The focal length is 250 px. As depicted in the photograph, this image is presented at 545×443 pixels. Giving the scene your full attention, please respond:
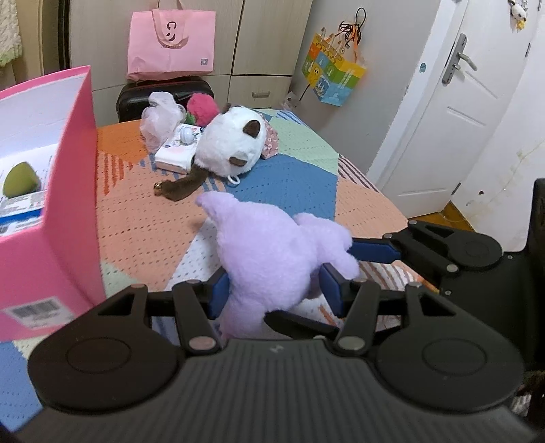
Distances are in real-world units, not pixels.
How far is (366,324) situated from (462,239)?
129 mm

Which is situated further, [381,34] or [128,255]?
[381,34]

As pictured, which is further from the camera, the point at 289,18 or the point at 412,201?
the point at 412,201

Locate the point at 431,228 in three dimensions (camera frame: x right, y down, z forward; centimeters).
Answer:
(11.9, 1.4, 16.8)

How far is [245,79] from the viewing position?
1061 millimetres

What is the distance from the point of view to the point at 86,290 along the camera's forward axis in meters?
0.114

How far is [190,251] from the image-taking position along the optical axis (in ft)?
0.679

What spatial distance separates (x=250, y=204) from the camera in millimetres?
164

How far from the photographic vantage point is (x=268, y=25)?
2.945 feet

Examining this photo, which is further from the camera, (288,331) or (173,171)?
(173,171)

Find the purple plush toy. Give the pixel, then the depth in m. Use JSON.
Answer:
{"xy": [273, 252], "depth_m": 0.142}

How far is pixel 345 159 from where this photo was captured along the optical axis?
1.242 feet

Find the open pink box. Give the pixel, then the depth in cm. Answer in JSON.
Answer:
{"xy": [65, 218], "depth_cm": 10.4}

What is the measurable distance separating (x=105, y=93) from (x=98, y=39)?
22.9 cm

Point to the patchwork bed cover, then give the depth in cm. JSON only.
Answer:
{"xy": [300, 177], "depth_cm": 31.3}

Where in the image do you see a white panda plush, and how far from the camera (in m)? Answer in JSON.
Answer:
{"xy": [232, 147], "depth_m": 0.244}

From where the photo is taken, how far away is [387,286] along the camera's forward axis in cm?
22.5

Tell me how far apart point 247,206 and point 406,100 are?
2.565ft

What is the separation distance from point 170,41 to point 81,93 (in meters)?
0.702

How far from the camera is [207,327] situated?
0.221 ft

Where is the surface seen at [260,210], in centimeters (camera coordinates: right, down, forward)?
(-0.9, 0.0, 15.9)
